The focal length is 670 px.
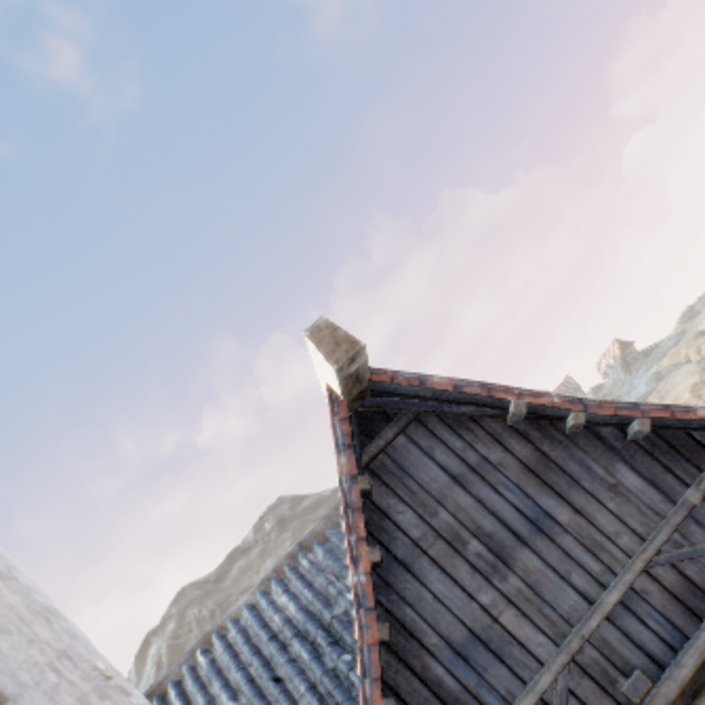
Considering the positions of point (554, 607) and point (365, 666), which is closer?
point (365, 666)

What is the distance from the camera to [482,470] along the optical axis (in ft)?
14.6

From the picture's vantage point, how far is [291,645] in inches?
244

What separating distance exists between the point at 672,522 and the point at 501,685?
5.04 ft

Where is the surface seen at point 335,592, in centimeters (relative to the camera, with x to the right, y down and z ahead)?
(-13, 232, 637)

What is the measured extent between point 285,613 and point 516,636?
318 centimetres

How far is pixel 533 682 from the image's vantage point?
3799 mm

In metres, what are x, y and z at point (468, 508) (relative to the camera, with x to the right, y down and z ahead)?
(0.79, 1.05, 4.34)

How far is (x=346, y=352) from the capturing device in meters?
4.07

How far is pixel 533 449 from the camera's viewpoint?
4.47 m

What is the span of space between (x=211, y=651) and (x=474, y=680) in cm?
368

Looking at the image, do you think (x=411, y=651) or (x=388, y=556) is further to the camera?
(x=388, y=556)

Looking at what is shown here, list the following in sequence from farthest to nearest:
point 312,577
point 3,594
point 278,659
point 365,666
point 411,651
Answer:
point 312,577 → point 278,659 → point 3,594 → point 411,651 → point 365,666

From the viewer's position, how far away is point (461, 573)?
4162 mm

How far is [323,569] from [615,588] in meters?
3.46

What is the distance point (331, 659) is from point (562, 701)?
2596 millimetres

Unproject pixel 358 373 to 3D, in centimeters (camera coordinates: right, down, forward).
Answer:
(7, 15, 431)

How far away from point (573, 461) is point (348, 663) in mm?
2765

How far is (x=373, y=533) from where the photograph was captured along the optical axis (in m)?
4.34

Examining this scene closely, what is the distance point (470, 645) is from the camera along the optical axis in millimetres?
3965

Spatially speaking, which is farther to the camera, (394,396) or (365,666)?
(394,396)

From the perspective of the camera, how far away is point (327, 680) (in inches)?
221

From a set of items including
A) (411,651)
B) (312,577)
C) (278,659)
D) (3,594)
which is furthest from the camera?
(312,577)
